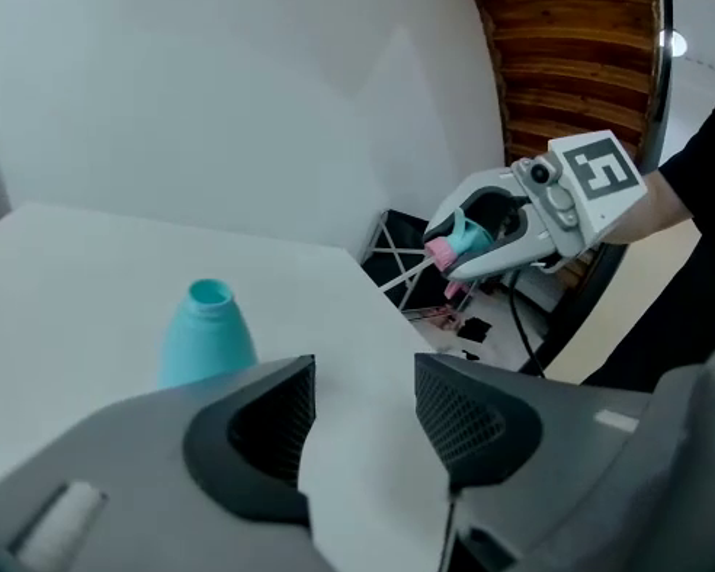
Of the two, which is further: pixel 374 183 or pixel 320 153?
pixel 374 183

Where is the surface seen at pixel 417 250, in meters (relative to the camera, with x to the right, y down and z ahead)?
(0.373, -0.216, 1.309)

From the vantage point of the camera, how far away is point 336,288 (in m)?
0.43

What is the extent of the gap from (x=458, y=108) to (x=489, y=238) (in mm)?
1748

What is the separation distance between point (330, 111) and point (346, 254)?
85.9 cm

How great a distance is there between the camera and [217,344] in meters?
0.11

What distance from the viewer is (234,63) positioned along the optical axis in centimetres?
56.3

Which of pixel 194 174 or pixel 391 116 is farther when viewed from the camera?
pixel 391 116

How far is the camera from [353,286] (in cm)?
46.6

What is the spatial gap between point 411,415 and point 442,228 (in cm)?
22.0

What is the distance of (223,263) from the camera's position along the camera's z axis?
34.4 centimetres

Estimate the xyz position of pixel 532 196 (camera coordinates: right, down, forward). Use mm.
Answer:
(155, -74, 150)

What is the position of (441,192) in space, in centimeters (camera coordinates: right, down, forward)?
(71.2, -78.4, 166.7)

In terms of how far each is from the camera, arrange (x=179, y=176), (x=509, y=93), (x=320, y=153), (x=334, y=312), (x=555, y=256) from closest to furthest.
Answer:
(x=555, y=256), (x=334, y=312), (x=179, y=176), (x=320, y=153), (x=509, y=93)

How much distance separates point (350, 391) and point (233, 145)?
3.574 feet

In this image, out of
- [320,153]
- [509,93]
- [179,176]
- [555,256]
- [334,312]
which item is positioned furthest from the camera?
[509,93]

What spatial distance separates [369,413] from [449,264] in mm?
182

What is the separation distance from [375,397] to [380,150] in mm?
1332

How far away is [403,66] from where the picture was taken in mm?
858

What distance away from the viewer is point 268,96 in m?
0.72

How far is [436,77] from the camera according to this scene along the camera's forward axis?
0.98 m

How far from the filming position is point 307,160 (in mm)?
1018
